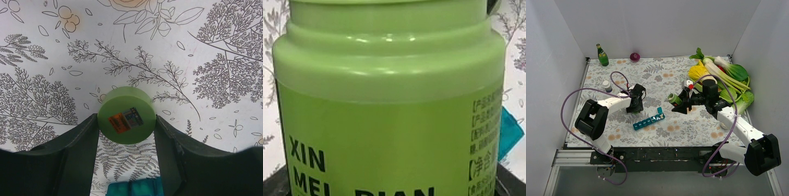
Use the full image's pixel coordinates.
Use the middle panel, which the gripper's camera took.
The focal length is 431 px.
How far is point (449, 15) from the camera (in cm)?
7.4
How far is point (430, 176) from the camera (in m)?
0.080
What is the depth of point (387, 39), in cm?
7.1
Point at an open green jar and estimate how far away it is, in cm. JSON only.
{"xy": [386, 165], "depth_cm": 7.7}
